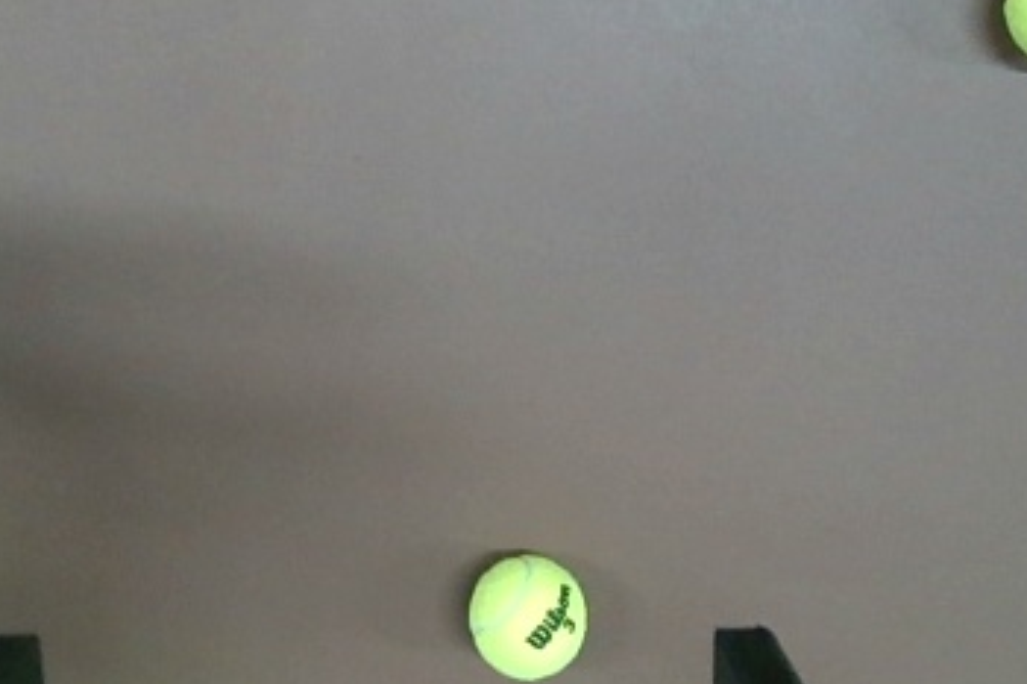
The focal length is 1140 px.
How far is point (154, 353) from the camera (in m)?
0.676
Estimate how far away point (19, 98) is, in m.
0.653
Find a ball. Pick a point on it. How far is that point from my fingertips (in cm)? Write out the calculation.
Where the fingertips would meet: at (381, 647), depth ≈ 16.4 cm
Ball: at (529, 603), depth ≈ 64.0 cm
Ahead = object depth − fingertip depth = 64.0 − 16.4 = 47.6 cm
Right of the fingertips ≈ 5.2 cm
Down from the fingertips ≈ 14.9 cm
Total distance = √(ahead² + right² + down²) = √(47.6² + 5.2² + 14.9²) = 50.1 cm
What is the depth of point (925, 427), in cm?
67.7
